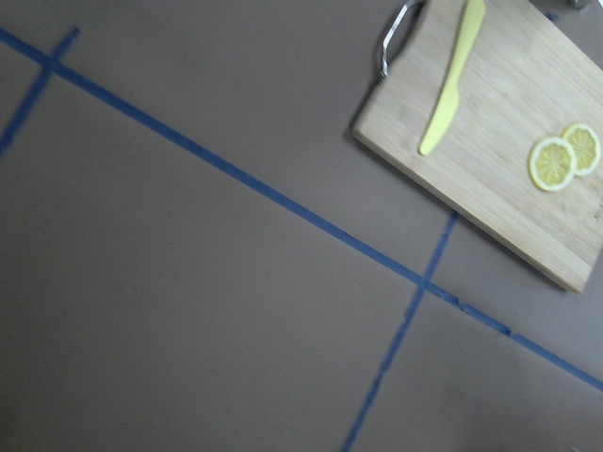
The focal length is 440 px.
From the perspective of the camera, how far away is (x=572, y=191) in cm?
50.3

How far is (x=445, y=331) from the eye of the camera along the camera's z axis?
47.3 centimetres

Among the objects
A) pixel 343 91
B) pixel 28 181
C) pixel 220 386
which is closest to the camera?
pixel 28 181

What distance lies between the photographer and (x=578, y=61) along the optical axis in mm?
502

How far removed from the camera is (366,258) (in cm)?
44.6

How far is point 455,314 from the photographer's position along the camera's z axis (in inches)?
18.77

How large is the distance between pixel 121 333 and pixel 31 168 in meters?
0.157

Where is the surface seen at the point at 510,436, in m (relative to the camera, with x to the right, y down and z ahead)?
(0.238, 0.238, 0.499)

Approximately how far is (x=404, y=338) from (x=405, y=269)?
7.2 centimetres

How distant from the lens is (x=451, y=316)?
475 millimetres

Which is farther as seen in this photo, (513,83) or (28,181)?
(513,83)

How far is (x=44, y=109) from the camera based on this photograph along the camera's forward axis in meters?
0.362

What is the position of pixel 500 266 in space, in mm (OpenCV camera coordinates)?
(223, 42, 493)

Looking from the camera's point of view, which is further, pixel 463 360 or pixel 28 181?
pixel 463 360

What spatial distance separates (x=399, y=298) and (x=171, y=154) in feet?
0.875

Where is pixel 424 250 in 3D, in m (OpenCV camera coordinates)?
(0.130, 0.024, 0.465)

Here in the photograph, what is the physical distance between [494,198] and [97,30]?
0.416 metres

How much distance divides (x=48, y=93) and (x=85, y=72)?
3.4 cm

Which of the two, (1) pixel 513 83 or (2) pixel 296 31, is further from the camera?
(1) pixel 513 83

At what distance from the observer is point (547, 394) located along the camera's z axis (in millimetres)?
514

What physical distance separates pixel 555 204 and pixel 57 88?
0.516 meters

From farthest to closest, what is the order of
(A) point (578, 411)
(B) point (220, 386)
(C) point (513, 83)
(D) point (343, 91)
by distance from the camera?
(A) point (578, 411) → (C) point (513, 83) → (D) point (343, 91) → (B) point (220, 386)

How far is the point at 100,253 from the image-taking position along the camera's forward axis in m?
0.376
